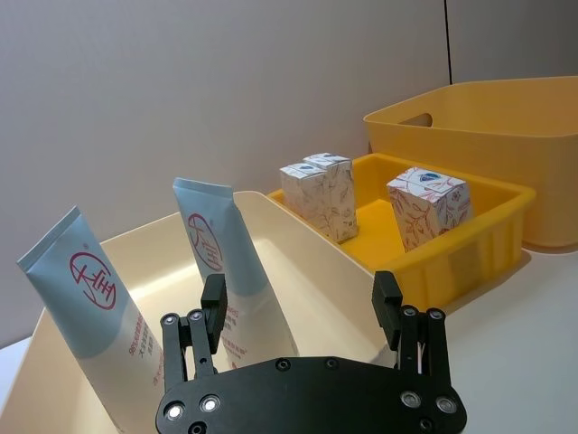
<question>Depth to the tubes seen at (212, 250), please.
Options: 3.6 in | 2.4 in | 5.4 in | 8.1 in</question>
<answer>8.1 in</answer>
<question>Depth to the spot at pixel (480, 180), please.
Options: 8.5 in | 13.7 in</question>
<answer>13.7 in</answer>
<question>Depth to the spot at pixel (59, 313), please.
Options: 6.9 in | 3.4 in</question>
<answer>6.9 in</answer>
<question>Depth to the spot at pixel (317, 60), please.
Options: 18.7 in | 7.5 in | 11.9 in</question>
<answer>18.7 in</answer>
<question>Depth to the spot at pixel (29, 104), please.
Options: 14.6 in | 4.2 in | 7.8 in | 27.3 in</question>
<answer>14.6 in</answer>
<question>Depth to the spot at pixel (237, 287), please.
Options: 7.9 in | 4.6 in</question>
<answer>7.9 in</answer>
